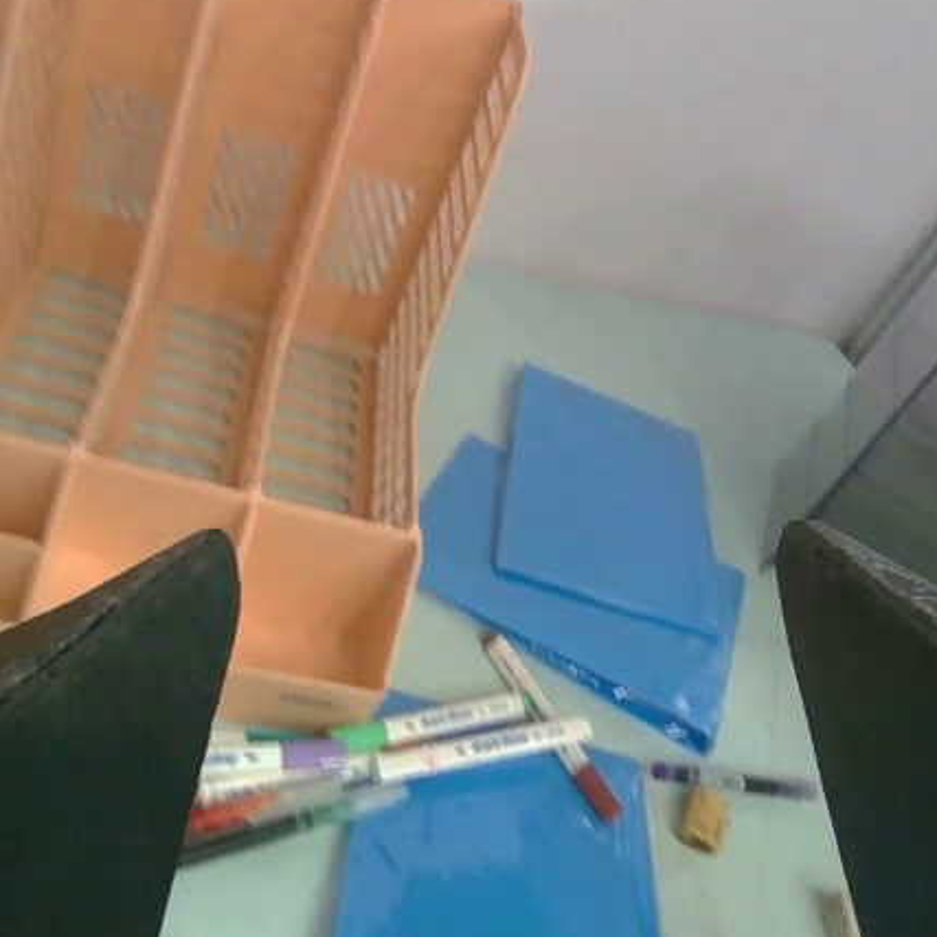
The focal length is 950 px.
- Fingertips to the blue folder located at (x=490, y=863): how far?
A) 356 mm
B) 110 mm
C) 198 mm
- A
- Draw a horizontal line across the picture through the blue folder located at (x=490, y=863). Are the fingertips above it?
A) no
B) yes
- B
